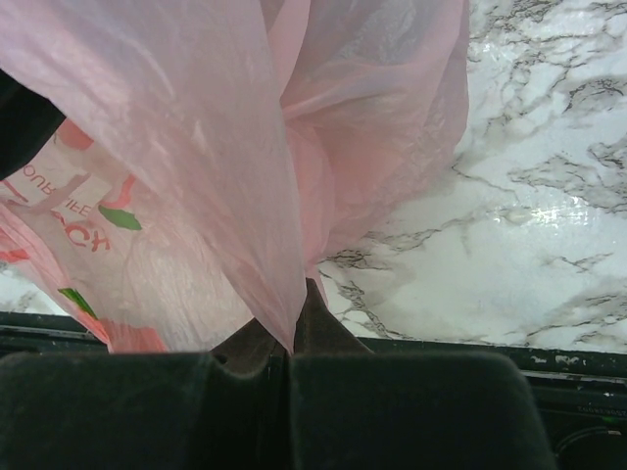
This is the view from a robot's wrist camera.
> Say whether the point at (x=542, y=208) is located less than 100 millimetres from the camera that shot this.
Nope.
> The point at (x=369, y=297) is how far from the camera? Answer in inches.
10.7
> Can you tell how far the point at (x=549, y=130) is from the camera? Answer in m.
0.210
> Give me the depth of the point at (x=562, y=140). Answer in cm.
21.0
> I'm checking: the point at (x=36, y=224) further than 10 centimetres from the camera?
Yep.
